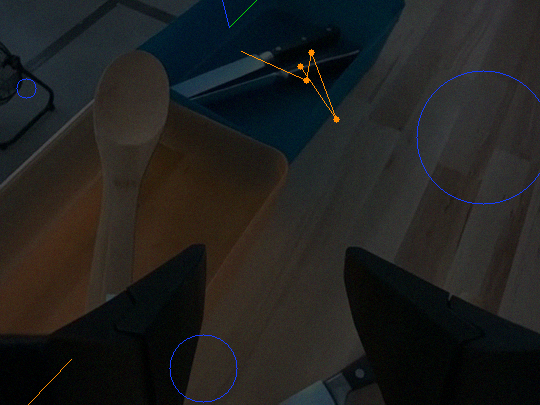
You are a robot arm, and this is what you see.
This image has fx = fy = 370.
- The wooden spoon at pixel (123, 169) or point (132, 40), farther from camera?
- point (132, 40)
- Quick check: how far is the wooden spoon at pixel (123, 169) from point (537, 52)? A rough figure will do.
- 0.51 m
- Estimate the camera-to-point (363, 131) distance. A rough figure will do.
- 0.40 m
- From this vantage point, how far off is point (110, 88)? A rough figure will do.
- 0.31 m
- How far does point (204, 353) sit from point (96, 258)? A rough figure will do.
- 0.11 m
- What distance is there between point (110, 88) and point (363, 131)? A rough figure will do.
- 0.26 m
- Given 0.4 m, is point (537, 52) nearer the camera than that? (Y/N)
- N
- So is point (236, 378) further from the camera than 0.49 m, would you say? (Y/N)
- N
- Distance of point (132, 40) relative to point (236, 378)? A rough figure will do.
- 1.94 m
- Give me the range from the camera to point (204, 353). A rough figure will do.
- 0.28 m
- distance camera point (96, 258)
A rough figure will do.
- 0.27 m
